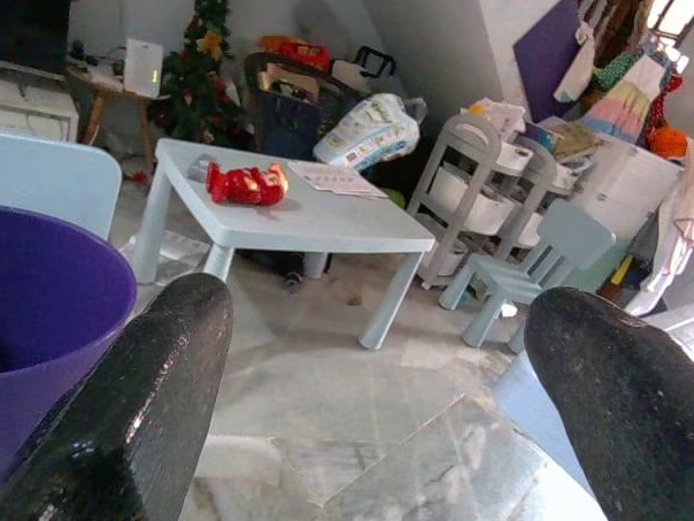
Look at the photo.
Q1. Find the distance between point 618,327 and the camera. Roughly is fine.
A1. About 8cm

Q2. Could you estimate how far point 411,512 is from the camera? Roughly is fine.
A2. About 111cm

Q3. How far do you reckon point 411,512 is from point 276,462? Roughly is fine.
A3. About 35cm

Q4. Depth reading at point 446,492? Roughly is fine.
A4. About 119cm

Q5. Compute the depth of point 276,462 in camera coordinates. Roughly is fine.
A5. About 109cm

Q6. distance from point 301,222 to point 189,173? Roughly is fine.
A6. About 30cm

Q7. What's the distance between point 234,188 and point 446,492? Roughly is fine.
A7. About 93cm

